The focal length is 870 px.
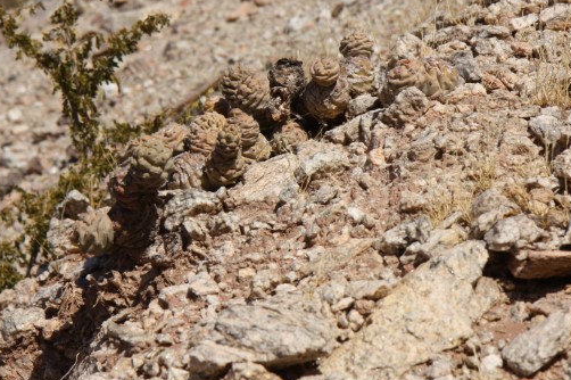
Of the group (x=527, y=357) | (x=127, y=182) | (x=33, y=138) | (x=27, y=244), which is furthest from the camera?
(x=33, y=138)

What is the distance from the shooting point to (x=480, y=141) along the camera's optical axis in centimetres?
430

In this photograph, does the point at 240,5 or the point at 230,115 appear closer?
the point at 230,115

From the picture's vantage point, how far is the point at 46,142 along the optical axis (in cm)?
849

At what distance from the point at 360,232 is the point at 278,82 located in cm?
130

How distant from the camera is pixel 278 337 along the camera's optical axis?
131 inches

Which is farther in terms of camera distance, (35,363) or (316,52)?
(316,52)

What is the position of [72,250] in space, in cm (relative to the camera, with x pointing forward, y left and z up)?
(533, 129, -37)

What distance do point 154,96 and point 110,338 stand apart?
439 centimetres

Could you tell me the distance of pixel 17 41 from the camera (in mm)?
5877

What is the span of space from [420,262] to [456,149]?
76cm

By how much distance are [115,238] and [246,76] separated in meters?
1.13

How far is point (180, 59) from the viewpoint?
8552 mm

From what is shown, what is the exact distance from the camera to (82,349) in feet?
14.8

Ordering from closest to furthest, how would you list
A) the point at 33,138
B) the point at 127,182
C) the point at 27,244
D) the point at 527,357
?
1. the point at 527,357
2. the point at 127,182
3. the point at 27,244
4. the point at 33,138

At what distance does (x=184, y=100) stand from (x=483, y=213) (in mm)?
4288

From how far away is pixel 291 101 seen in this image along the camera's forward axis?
506 centimetres

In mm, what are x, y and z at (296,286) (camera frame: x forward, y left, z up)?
(3888, -48, -425)

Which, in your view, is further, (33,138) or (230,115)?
(33,138)

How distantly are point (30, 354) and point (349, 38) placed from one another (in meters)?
2.54

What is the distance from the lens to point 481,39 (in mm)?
5181

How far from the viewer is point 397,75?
4.69 metres

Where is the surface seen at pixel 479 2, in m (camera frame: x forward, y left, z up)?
(5.82, -1.30, 1.26)
